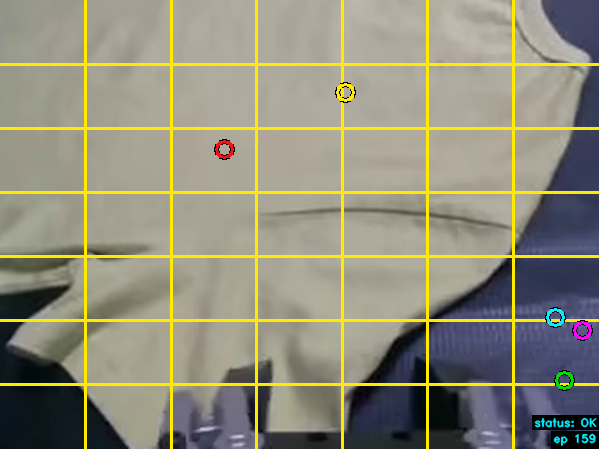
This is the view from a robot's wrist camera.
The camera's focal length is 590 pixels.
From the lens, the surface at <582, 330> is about 23cm away.
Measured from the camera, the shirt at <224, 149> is 35cm away.
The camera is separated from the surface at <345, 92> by 36cm.
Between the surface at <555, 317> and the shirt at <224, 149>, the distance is 20cm.
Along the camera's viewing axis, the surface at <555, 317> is 24cm out.
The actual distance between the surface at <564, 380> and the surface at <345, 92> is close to 21cm.
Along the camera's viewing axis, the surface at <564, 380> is 22cm out.
